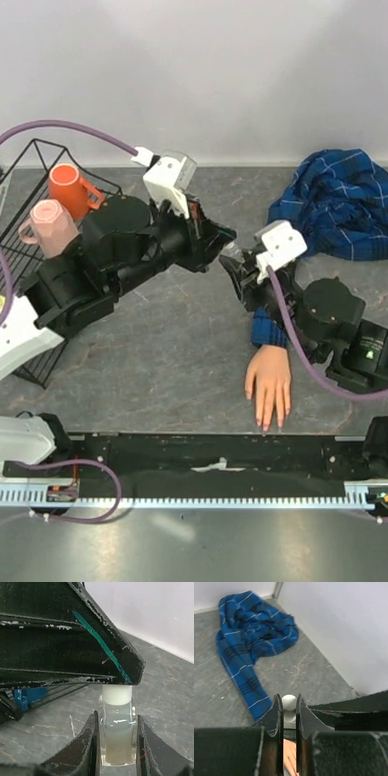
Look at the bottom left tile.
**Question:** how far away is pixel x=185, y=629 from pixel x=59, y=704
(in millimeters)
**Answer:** 426

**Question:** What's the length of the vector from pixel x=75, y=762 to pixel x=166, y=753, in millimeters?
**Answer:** 33

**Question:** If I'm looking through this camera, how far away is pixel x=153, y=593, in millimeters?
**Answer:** 689

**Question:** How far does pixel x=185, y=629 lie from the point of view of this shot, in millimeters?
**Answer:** 683

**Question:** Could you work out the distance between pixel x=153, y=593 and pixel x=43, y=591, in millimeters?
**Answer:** 666

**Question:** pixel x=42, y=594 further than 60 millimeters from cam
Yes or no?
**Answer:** Yes

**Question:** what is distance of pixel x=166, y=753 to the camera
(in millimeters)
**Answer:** 83

